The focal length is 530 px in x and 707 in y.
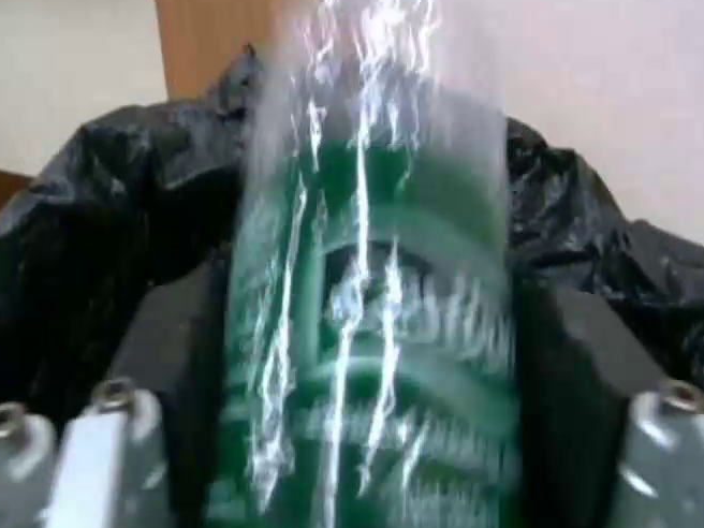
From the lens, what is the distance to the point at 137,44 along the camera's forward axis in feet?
1.20

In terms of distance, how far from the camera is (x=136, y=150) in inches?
6.81

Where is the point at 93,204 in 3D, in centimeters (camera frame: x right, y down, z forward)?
(-8.5, -1.5, 16.7)

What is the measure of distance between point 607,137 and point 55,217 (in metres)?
0.56

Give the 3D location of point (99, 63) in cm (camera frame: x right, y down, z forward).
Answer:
(-19.4, -11.5, 38.9)

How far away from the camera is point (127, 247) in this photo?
176 mm

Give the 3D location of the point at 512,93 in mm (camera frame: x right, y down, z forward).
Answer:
(179, -143, 602)

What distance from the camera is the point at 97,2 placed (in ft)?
1.21

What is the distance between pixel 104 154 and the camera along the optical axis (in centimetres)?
17.2

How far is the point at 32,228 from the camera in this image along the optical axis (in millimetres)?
159

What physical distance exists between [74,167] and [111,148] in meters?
0.01

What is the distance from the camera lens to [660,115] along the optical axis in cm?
55.1

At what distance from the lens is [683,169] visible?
1.825 ft

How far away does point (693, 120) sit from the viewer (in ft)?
1.77
